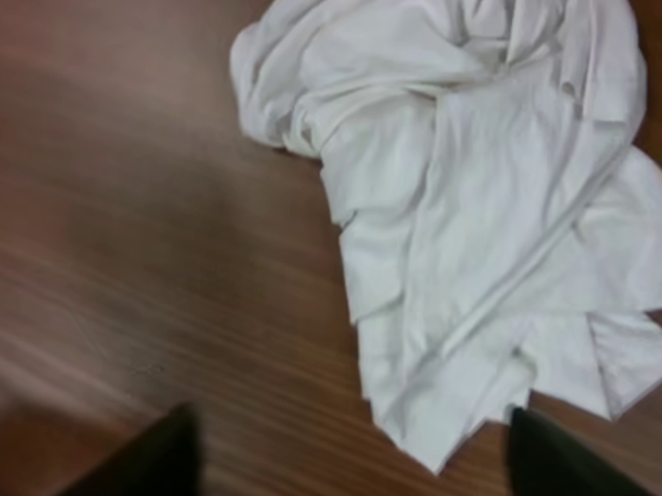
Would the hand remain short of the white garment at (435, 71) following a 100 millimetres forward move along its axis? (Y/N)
Y
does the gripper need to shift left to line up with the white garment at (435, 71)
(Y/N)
N
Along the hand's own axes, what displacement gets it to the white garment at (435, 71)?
42 millimetres right / 36 millimetres up / 259 millimetres forward
